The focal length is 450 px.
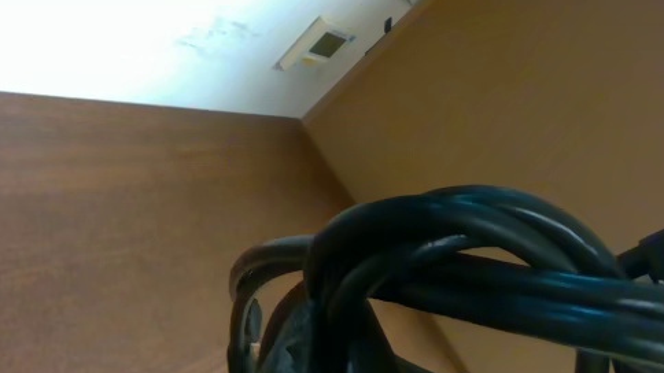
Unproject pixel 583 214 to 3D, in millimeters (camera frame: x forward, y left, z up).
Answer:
(812, -465, -52)

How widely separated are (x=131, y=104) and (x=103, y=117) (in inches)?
2.59

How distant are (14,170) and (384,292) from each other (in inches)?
21.60

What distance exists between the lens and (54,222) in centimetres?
49.2

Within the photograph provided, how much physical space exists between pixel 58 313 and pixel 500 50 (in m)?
0.84

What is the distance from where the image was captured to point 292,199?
854 millimetres

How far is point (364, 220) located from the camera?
0.08 meters

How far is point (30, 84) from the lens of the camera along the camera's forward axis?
1.832 feet

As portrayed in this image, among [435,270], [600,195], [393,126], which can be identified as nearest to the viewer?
[435,270]

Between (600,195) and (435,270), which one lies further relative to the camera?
(600,195)

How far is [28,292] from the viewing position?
0.43 metres

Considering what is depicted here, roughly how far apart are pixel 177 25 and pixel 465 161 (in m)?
0.60

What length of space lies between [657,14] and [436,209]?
0.90 metres

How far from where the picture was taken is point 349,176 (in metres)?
1.05

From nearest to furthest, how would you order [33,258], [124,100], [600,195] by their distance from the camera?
[33,258] < [124,100] < [600,195]

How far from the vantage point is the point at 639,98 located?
0.76 meters

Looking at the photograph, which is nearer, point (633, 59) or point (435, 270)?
point (435, 270)

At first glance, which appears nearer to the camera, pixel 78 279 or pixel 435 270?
pixel 435 270

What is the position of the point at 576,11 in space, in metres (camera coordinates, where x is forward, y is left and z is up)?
(0.796, -0.454, 0.324)

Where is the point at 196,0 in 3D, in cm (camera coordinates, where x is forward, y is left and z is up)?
(59.0, 18.2, 25.1)

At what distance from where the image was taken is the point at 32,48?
0.52m

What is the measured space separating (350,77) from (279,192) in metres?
0.36

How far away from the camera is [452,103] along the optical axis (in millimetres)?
922
